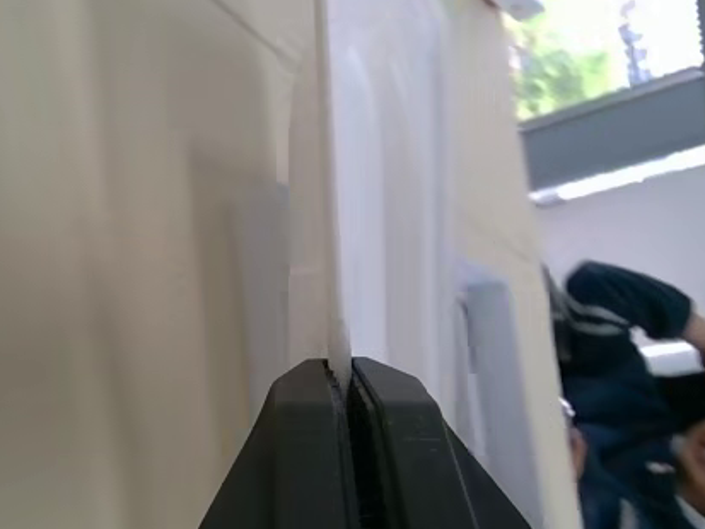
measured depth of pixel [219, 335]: 18.7 cm
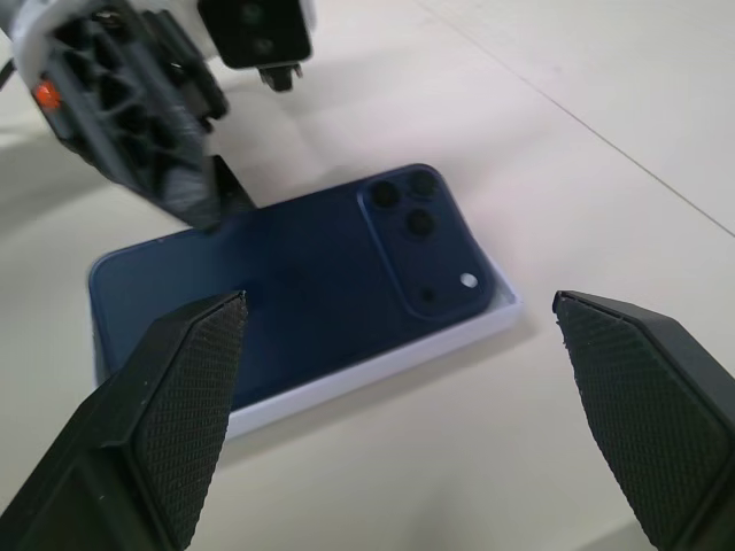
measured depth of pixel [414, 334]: 18.9 cm
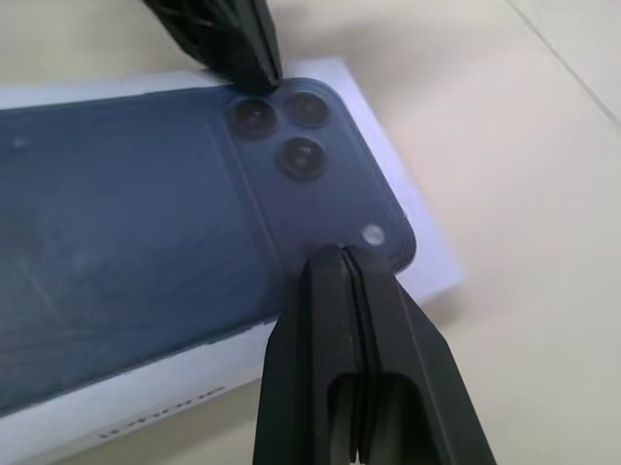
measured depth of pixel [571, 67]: 22.0 cm
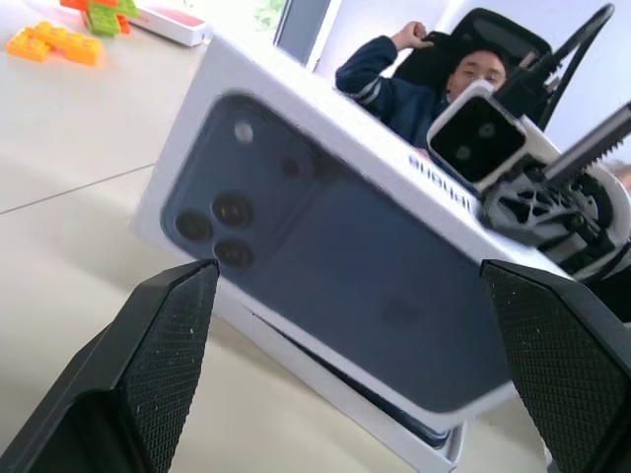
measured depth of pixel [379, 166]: 13.9 cm
